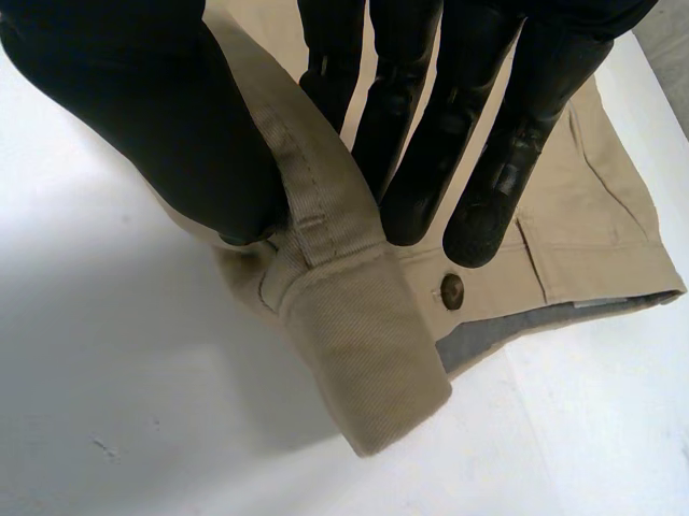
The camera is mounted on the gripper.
Which is at a greater distance from the camera, the spot at pixel column 195, row 385 or the spot at pixel column 550, row 500?
spot at pixel column 550, row 500
How far is the spot at pixel column 637, row 159 located from the spot at pixel column 550, row 500 (m)? No need to be exact. Number only.
0.39
Depth ordering question: the spot at pixel column 637, row 159 in front of the spot at pixel column 17, row 473 relative to the camera?
no
